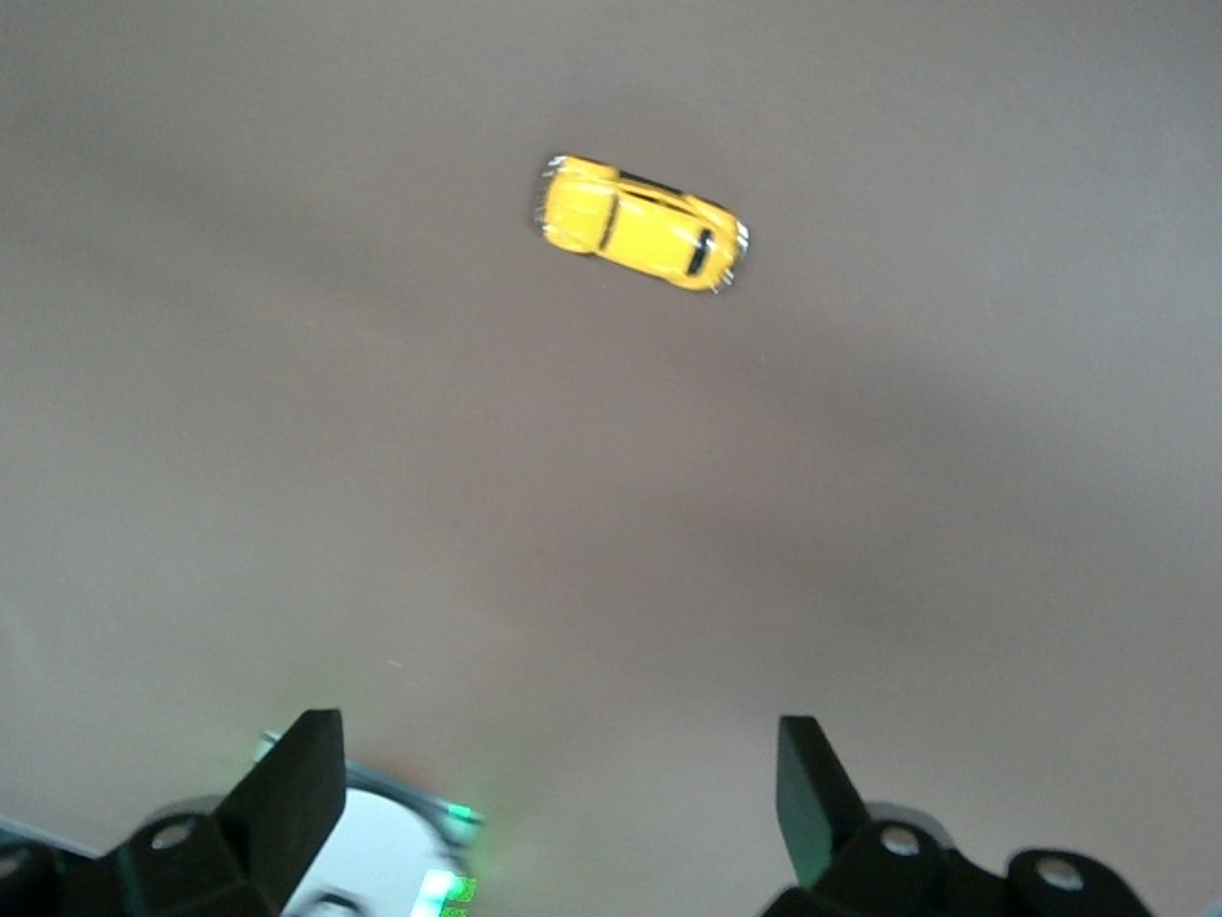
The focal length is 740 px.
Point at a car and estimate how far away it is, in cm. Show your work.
Location: (638, 220)
Edges: (545, 194), (740, 257)
Size in the image = √((740 − 545)² + (257 − 194)²) = 205 px
Actual size ≈ 10.8 cm
Distance = focal length × actual size ÷ size in the image = 740 × 10.8 ÷ 205 = 39.0 cm
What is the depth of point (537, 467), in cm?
48.1
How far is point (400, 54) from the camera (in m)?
0.382
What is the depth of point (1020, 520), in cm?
46.9
